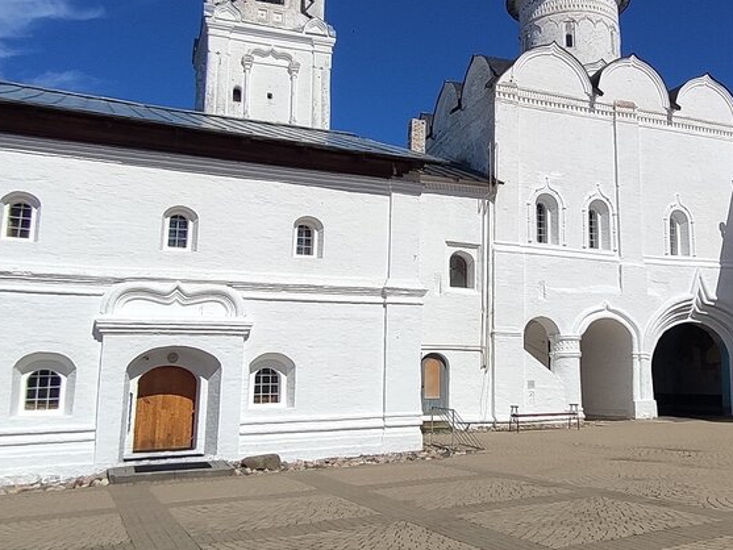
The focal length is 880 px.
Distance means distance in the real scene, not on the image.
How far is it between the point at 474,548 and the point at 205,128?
36.3 ft

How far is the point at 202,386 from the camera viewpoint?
56.9ft

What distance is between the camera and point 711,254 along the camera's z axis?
28.0 m

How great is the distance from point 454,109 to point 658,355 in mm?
12829

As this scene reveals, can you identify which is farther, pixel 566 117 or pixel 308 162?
pixel 566 117

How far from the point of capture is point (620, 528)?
30.1ft

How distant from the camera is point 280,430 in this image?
57.3ft

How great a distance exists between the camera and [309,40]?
33.5 metres

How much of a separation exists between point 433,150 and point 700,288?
1159cm

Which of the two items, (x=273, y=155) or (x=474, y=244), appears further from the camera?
(x=474, y=244)

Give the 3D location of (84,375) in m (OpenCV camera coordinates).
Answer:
(-4.70, 1.64, 16.38)

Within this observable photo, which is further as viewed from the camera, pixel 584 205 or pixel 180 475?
pixel 584 205

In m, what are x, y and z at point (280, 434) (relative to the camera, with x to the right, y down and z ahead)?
(-1.51, 2.94, 17.47)

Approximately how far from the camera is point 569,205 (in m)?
27.1

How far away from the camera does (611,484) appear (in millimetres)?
12561

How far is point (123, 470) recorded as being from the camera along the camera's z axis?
1632 cm

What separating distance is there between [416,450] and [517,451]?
83.0 inches

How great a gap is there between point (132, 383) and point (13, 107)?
5250 mm

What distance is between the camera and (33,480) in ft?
52.0

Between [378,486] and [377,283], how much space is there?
5.42 meters

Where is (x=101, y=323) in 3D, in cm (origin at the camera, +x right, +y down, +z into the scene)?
(-445, 75, 1634)
